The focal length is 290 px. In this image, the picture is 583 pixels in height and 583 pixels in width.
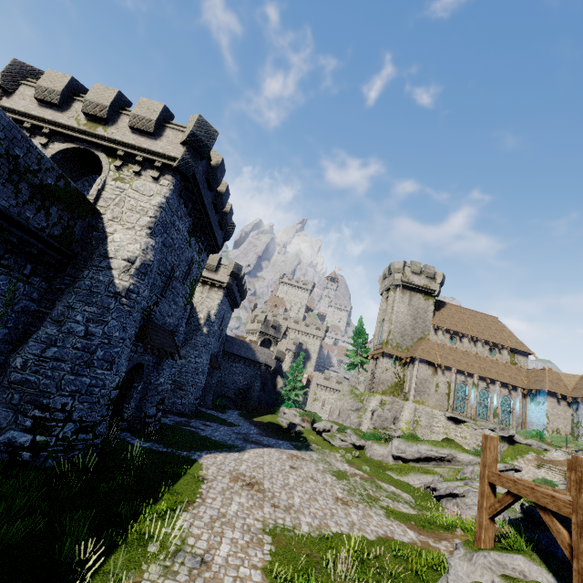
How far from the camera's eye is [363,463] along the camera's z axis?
26016mm

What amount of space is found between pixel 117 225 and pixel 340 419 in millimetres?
38684

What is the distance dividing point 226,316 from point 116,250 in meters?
26.4

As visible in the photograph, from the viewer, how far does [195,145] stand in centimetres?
1531

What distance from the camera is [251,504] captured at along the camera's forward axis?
38.3 feet

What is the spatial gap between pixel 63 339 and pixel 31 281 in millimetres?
2920

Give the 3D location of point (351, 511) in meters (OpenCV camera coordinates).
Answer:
(2.90, 10.68, 14.15)

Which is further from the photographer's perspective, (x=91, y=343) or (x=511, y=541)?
(x=91, y=343)

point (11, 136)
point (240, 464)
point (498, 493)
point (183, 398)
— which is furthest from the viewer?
point (183, 398)

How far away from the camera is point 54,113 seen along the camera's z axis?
1515 centimetres

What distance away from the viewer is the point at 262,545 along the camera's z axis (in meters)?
9.00

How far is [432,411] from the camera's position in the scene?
36188 millimetres

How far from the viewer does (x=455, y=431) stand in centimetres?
3431

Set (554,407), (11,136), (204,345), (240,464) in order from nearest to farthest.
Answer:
(11,136), (240,464), (204,345), (554,407)

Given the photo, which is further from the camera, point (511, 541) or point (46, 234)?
point (46, 234)

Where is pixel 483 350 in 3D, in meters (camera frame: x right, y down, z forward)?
(27.90, 8.55, 42.41)

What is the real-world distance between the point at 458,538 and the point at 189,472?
42.5 ft

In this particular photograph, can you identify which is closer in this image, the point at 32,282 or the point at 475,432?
the point at 32,282

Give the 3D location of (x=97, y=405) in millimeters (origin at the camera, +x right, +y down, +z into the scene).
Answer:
(-8057, 4758, 12133)

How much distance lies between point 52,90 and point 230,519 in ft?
70.2

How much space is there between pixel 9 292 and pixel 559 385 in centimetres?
5181

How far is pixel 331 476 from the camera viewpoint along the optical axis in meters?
19.6

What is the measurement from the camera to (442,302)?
47250mm
